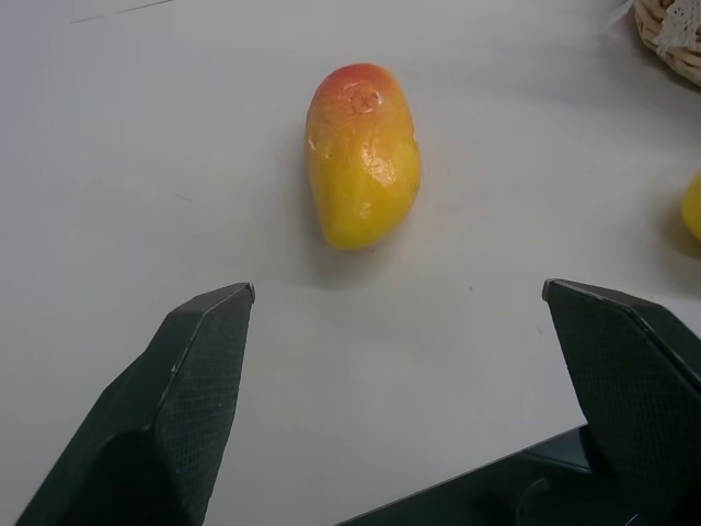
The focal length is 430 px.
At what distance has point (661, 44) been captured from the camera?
286 mm

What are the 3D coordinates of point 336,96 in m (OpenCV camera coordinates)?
(-0.007, -0.080, 0.205)

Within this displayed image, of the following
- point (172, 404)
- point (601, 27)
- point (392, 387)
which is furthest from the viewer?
point (601, 27)

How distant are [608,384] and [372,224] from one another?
129 mm

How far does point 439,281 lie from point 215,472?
0.149 meters

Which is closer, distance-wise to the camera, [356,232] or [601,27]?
[356,232]

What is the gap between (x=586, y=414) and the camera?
0.273 feet

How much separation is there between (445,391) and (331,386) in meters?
0.047

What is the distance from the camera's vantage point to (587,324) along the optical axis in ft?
0.270

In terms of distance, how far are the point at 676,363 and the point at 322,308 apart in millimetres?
150

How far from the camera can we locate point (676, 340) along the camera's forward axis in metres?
0.066

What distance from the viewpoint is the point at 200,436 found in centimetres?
6.9

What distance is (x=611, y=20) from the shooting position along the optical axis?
32.5cm

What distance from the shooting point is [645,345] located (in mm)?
68

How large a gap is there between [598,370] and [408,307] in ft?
0.400

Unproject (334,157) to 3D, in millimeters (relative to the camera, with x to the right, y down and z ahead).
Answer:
(-7, -48, 193)

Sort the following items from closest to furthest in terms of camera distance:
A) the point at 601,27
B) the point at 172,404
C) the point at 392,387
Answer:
the point at 172,404
the point at 392,387
the point at 601,27

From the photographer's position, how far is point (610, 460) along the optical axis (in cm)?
7.4

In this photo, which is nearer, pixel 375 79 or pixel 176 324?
pixel 176 324

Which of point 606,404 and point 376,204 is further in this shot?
point 376,204

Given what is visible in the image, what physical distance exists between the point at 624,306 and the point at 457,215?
6.02 inches

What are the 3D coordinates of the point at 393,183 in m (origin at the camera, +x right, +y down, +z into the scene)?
(0.019, -0.036, 0.192)

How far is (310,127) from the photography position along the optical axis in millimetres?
210
